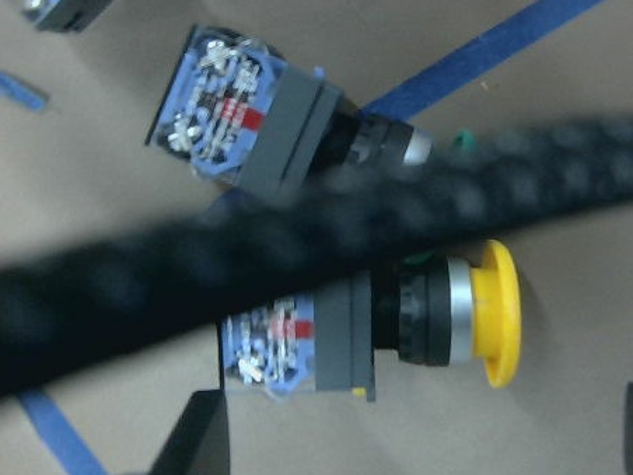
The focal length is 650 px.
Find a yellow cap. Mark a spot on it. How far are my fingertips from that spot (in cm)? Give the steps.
Where the fingertips would meet: at (420, 400), depth ≈ 16.0 cm
Yellow cap: at (496, 313), depth ≈ 17.1 cm
Forward = object depth - fingertip depth = 17.1 - 16.0 = 1.1 cm
Right of the fingertips ≈ 2.1 cm
Down from the fingertips ≈ -1.9 cm
Total distance = √(forward² + right² + down²) = √(1.1² + 2.1² + (-1.9)²) = 3.0 cm
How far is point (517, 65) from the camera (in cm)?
19.2
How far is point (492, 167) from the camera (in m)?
0.191
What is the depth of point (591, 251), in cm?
20.2
